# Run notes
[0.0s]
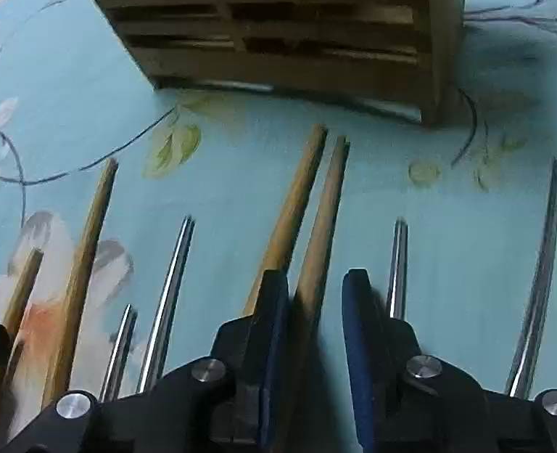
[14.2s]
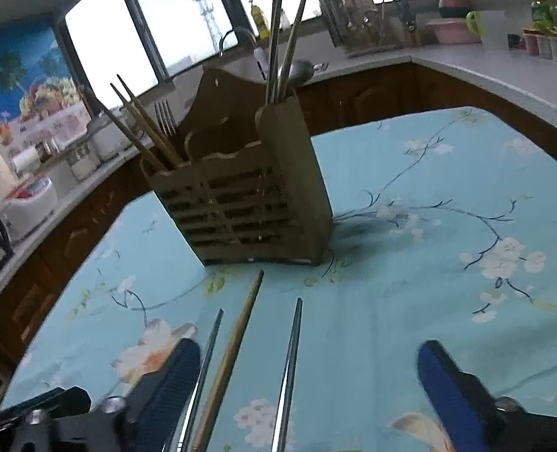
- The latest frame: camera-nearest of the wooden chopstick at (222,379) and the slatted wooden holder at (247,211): wooden chopstick
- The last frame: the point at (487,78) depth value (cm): 40
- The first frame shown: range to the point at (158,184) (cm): 16
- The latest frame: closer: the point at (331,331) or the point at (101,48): point at (331,331)
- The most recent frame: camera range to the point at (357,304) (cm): 20
